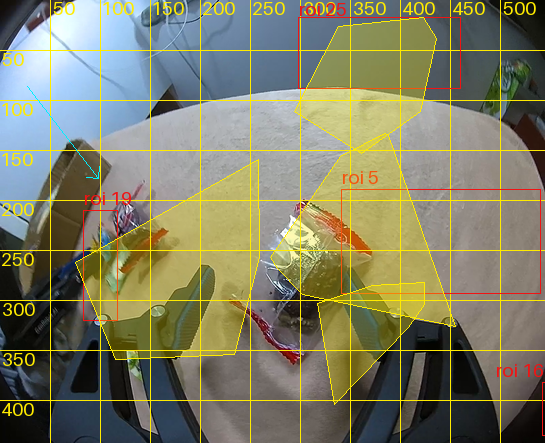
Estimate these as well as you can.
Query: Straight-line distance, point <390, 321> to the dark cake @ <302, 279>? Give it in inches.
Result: 1.9 inches
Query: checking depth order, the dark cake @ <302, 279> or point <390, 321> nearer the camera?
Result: Point <390, 321>
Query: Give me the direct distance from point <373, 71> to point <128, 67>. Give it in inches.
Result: 28.2 inches
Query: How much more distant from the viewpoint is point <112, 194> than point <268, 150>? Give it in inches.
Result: 1.4 inches
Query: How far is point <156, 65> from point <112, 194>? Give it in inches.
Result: 23.3 inches
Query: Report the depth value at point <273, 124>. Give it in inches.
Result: 7.1 inches
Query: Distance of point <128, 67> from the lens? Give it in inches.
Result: 15.3 inches
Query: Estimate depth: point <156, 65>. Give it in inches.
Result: 19.2 inches
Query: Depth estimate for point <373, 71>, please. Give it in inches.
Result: 17.4 inches
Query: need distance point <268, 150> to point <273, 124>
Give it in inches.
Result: 1.3 inches
